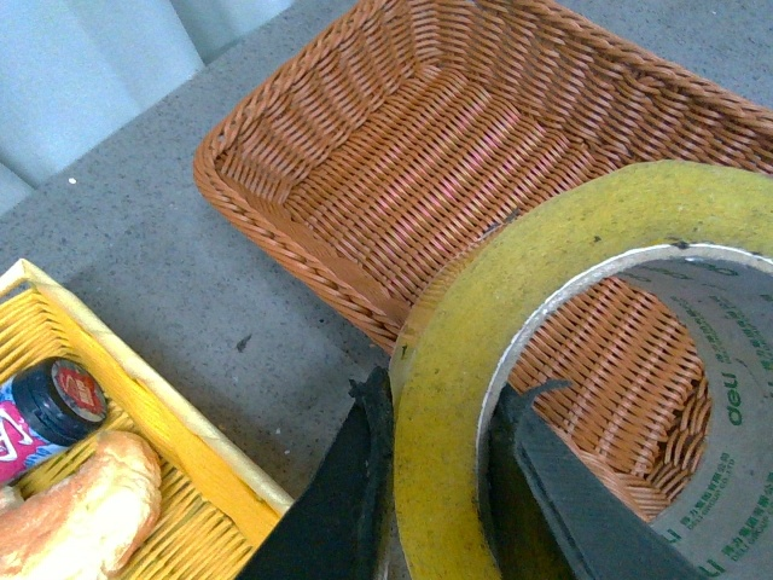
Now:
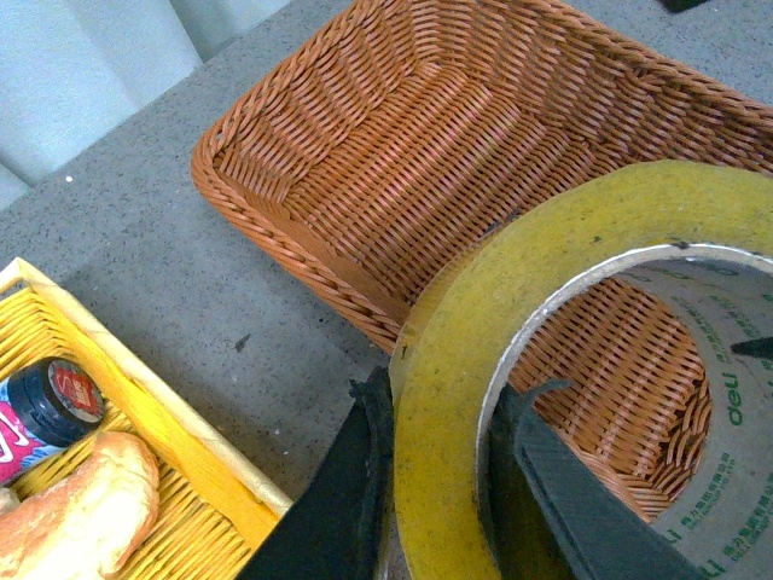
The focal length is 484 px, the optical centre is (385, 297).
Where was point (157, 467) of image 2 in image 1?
[159, 465]
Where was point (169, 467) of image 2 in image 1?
[171, 466]
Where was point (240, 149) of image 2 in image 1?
[242, 151]
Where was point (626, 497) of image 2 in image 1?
[624, 496]
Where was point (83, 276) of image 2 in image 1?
[86, 277]
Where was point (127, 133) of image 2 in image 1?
[129, 135]
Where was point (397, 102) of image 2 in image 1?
[398, 104]
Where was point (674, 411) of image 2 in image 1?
[672, 411]
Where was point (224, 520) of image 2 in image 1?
[225, 518]
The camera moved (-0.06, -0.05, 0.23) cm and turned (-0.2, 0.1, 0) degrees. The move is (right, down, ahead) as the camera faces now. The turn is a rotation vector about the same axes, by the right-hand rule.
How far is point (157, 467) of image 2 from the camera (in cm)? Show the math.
Same point in image 1: (159, 465)
Lens distortion: small
Without the rotation = (159, 465) rotated by (0.2, -0.1, 0) degrees = (158, 463)
Parallax in y = 463 − 467 = -4 px, too small to triangulate
Depth by eye ≈ 25.5 cm
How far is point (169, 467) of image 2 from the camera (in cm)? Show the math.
Same point in image 1: (171, 466)
Lens distortion: small
Without the rotation = (171, 466) rotated by (0.2, -0.1, 0) degrees = (170, 464)
Parallax in y = 464 − 467 = -3 px, too small to triangulate
Depth by eye ≈ 26.5 cm
